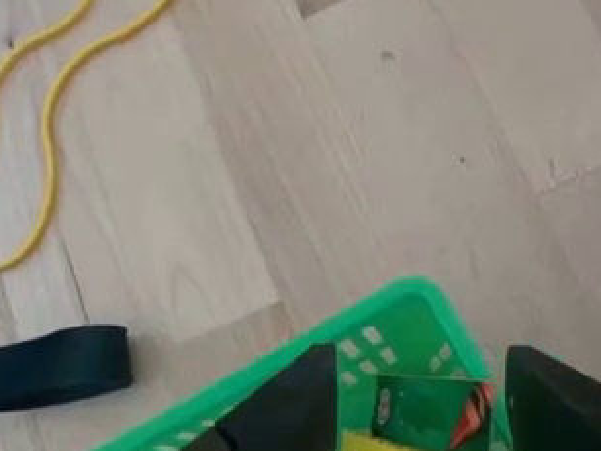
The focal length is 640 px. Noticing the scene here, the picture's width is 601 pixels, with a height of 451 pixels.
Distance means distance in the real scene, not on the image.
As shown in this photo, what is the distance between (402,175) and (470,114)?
0.107ft

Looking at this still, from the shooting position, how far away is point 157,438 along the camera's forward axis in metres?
0.161

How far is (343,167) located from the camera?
0.228 metres

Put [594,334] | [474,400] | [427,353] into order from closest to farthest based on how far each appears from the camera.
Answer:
[474,400], [427,353], [594,334]

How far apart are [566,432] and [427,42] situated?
7.18 inches

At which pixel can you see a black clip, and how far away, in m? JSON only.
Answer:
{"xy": [46, 367], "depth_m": 0.213}

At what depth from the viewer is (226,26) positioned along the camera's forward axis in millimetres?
254

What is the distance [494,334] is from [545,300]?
2.0cm

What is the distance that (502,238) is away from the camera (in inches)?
8.23

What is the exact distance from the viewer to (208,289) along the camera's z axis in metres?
0.228

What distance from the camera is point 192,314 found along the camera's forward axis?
0.744ft

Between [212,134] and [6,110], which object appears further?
[6,110]

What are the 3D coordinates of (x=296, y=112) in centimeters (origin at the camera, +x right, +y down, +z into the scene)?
(-0.1, -4.1, 23.8)

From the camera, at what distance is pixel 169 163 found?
24.4cm

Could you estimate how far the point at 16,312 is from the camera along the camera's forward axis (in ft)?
0.795

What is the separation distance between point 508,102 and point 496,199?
3.6 cm

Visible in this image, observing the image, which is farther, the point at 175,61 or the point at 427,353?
the point at 175,61

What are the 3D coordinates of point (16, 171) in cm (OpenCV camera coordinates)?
(-10.8, -2.0, 25.8)

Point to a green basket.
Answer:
(216, 414)
